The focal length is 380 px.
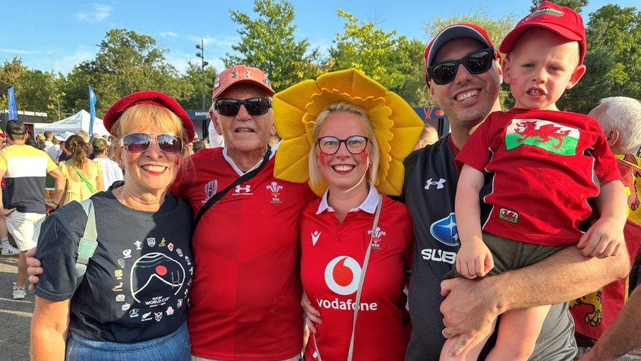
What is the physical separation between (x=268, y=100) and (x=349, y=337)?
1570mm

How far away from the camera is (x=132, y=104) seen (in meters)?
2.13

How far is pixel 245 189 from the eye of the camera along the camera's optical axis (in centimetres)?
239

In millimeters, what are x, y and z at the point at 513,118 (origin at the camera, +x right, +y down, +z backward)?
(922, -297, -1812)

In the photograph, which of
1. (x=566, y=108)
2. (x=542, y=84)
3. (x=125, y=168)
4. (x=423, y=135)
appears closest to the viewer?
(x=542, y=84)

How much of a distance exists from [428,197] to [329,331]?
931 mm

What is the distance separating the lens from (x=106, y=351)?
187 centimetres

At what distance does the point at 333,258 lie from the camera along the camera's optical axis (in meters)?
2.13

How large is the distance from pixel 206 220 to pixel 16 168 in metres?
5.79

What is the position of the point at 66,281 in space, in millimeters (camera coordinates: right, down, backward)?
(-1184, 471, -1770)

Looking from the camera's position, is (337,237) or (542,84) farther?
(337,237)

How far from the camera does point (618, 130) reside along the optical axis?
9.89 feet

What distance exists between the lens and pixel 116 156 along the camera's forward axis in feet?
7.09

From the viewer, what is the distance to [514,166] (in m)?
1.70

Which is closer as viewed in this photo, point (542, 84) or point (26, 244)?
point (542, 84)

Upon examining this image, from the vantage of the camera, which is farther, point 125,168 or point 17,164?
point 17,164

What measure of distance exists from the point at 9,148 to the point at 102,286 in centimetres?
599

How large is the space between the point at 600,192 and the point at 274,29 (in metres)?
23.9

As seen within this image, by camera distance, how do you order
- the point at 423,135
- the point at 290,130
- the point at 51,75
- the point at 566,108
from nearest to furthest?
the point at 290,130 < the point at 423,135 < the point at 566,108 < the point at 51,75

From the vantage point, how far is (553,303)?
168 centimetres

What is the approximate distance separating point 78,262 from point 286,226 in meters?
1.10

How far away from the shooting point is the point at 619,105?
304 cm

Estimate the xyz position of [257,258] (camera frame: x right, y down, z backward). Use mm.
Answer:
(-375, 461, -2253)
